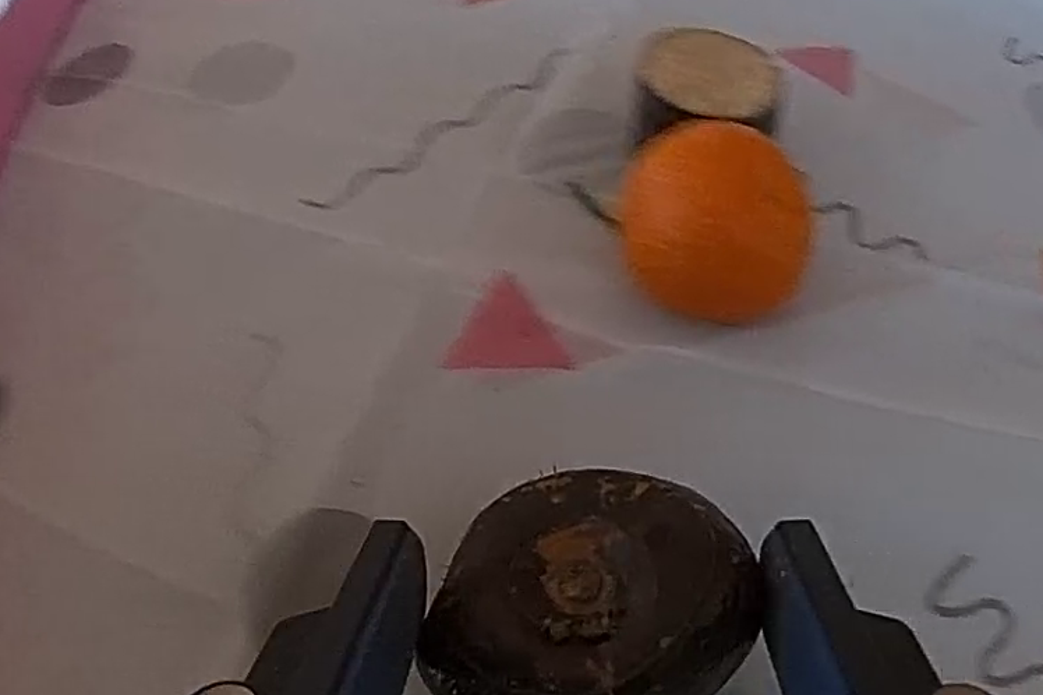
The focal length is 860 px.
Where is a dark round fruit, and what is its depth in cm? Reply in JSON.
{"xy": [593, 628], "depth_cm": 10.4}
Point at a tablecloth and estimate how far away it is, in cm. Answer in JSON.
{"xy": [1029, 6], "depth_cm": 25.4}
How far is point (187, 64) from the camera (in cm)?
22.9
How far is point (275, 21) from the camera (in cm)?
24.3
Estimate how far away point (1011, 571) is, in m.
0.145
